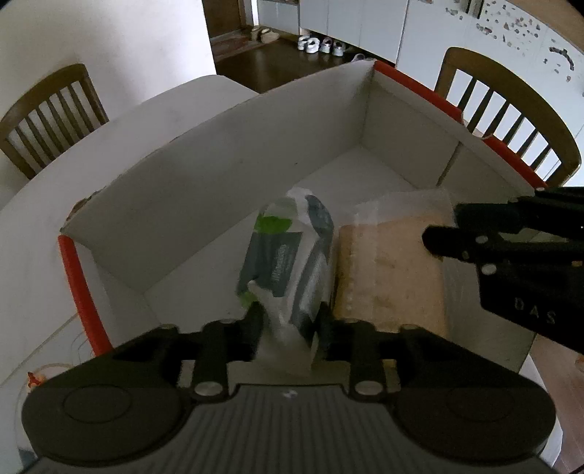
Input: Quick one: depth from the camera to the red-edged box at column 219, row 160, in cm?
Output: Approximately 18.5 centimeters
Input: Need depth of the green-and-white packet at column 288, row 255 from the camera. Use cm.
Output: Approximately 13.7 centimeters
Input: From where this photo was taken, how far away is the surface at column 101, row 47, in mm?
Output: Approximately 620 millimeters
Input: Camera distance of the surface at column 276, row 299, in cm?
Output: Approximately 12.5 centimeters
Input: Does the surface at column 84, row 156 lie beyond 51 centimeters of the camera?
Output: No
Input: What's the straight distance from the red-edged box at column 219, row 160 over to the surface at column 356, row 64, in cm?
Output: Approximately 14.2 centimeters
